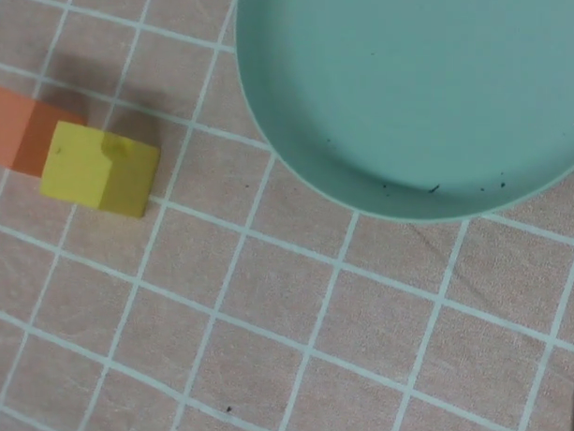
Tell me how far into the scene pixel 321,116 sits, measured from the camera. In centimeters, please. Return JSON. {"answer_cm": 38.5}
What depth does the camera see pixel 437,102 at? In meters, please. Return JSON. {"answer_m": 0.362}
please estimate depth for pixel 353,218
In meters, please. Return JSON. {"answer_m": 0.372}
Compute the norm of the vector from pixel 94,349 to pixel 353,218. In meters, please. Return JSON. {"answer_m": 0.145}
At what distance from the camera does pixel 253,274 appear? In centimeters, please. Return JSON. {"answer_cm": 38.9}
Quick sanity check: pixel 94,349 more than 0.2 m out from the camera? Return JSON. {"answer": true}
